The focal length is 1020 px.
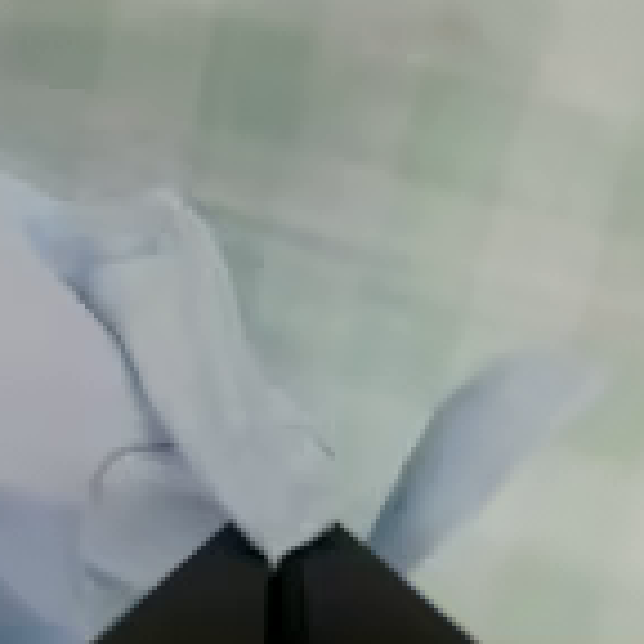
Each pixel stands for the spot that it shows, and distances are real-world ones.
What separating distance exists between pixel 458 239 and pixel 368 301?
1.58 inches

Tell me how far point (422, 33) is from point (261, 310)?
11.7cm

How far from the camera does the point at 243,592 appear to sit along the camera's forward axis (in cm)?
14.7

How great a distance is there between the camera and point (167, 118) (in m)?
0.38

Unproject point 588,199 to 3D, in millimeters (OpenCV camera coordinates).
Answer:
(95, -44, 371)

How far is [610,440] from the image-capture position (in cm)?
38.3

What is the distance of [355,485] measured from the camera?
0.40m

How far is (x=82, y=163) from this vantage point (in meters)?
0.39

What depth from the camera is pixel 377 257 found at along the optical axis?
1.252ft

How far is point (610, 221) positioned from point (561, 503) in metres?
0.11

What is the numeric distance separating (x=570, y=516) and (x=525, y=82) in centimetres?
16.0

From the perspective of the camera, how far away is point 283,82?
1.230ft

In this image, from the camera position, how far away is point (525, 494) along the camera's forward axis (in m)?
0.39

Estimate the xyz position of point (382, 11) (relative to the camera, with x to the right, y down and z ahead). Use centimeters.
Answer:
(2.1, -11.1, 36.8)

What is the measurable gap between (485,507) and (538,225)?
4.22 inches

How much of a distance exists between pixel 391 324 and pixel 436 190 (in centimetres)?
5.2

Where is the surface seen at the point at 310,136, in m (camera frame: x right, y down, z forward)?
(-0.004, -0.068, 0.377)

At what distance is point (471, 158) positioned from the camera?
1.223 feet
